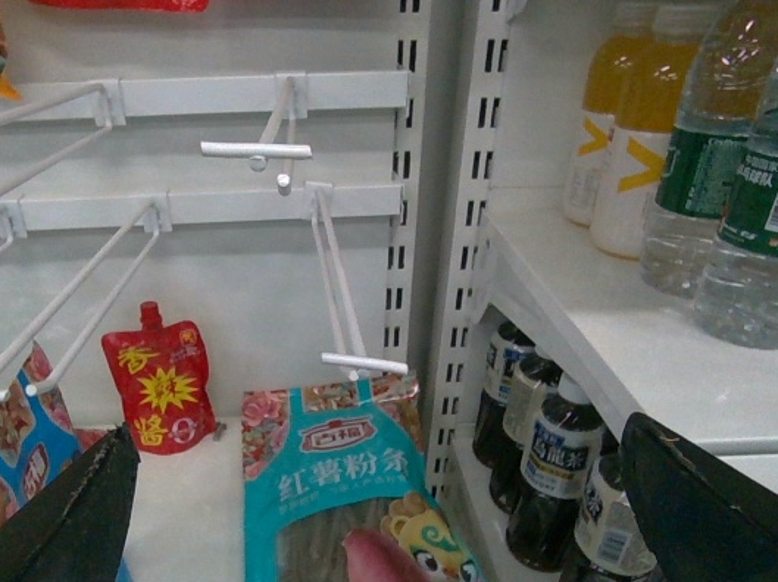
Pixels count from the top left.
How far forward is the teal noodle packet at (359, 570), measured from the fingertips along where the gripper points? 8.5 in
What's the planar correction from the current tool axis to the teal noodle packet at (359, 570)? right: 0.9 in and down: 12.8 in
